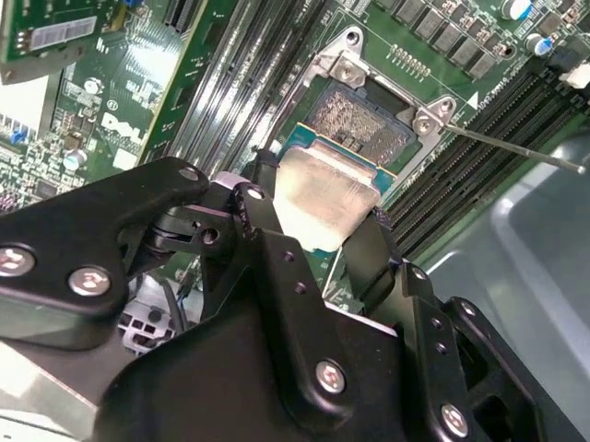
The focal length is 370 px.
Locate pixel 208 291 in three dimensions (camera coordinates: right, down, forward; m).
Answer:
(-0.024, 0.020, 0.102)

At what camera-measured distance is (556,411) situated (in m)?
0.09

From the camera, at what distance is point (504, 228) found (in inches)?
7.73

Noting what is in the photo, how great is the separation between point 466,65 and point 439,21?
0.03 meters

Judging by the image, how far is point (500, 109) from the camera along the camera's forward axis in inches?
6.83

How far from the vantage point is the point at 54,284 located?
0.06 m

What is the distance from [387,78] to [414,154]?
42 mm

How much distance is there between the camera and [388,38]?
159mm

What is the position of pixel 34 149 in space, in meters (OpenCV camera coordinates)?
(-0.142, -0.038, 0.198)

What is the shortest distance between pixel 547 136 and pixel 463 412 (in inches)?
6.50

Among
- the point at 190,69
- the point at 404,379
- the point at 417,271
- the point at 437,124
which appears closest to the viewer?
the point at 404,379

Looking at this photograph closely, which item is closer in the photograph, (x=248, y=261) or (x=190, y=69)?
(x=248, y=261)

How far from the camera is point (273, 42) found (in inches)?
6.31

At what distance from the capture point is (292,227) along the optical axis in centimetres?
15.4

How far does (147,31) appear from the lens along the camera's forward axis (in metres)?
0.16

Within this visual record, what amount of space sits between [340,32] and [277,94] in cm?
3.9

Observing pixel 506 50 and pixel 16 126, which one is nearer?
pixel 506 50

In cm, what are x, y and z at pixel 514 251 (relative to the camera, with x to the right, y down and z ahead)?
(11.2, 1.7, 18.4)

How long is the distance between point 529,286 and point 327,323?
0.461 ft

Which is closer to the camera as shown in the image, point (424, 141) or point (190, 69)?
point (190, 69)

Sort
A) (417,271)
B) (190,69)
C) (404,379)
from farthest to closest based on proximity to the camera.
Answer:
(190,69) > (417,271) > (404,379)

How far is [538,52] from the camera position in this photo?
0.500 feet

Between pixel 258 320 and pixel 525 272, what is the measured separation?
0.507 feet
